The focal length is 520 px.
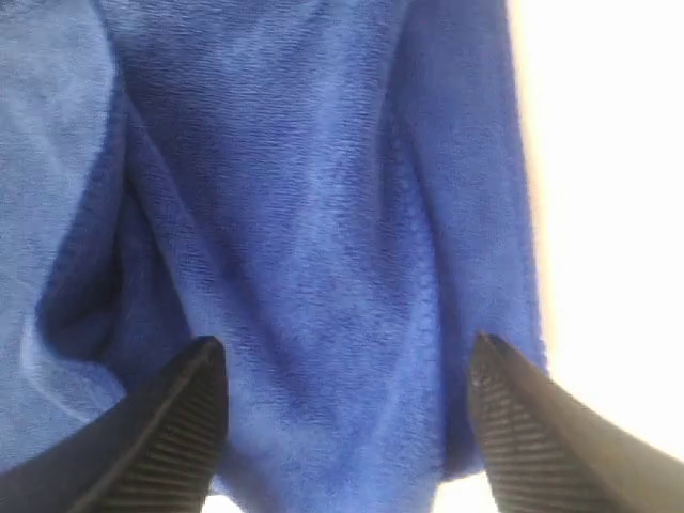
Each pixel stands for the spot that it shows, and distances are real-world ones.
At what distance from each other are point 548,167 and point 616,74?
0.117ft

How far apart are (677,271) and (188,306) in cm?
16.3

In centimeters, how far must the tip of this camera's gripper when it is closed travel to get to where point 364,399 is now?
6.6

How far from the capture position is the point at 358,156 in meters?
0.171

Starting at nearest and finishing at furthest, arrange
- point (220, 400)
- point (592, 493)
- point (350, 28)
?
point (592, 493), point (220, 400), point (350, 28)

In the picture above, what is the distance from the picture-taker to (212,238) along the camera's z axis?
18.5cm

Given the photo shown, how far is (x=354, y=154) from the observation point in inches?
6.71

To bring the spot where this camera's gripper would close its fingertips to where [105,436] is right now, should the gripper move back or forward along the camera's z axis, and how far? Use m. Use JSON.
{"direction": "back", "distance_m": 0.042}

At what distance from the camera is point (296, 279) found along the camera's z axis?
0.177m

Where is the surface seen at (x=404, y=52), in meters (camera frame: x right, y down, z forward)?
(0.021, -0.059, 0.172)

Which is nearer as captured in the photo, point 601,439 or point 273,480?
point 601,439

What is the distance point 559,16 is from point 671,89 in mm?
43

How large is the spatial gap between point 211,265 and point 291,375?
47 mm

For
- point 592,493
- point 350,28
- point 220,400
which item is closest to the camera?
point 592,493

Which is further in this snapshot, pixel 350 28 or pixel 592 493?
pixel 350 28

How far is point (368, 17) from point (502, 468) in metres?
0.133

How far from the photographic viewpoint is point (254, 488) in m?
0.187

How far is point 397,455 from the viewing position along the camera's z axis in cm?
17.4

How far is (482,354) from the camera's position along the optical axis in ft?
0.353

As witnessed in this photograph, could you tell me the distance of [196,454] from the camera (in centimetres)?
9.8

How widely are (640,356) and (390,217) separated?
9.8 cm

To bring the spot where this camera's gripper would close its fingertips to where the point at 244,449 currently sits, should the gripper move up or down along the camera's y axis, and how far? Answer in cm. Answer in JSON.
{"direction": "down", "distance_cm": 4.3}

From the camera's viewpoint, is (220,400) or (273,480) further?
(273,480)

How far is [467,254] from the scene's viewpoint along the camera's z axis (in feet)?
0.586

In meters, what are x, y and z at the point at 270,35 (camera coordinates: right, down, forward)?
(-0.023, -0.066, 0.178)

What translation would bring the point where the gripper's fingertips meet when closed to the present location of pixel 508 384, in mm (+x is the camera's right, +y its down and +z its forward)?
(28, -5, -25)

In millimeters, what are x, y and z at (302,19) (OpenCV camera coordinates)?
(-12, -70, 175)
